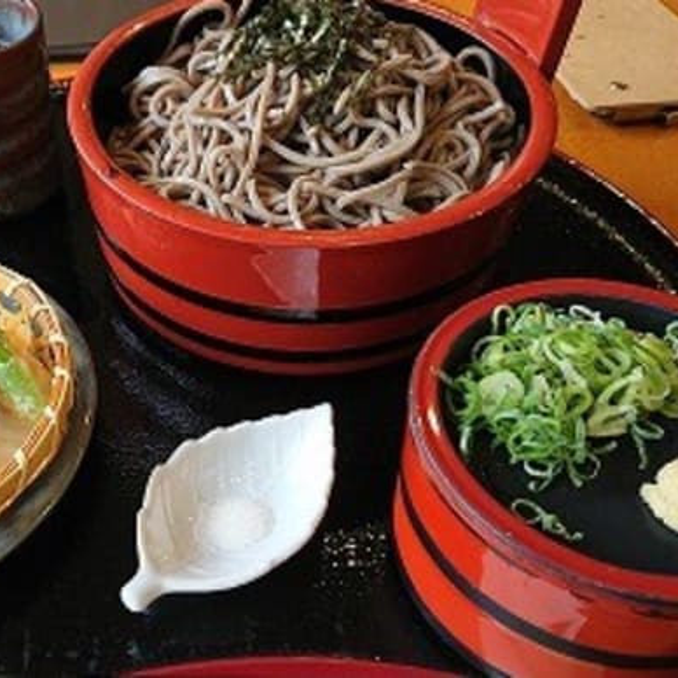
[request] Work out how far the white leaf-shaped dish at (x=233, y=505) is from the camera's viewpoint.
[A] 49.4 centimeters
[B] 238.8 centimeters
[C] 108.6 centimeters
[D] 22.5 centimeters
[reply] A
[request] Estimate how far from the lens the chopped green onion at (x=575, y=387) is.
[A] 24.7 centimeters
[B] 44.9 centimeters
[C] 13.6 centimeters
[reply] B
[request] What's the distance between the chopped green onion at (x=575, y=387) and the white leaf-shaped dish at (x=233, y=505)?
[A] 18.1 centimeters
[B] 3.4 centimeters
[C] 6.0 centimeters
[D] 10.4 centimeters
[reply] D
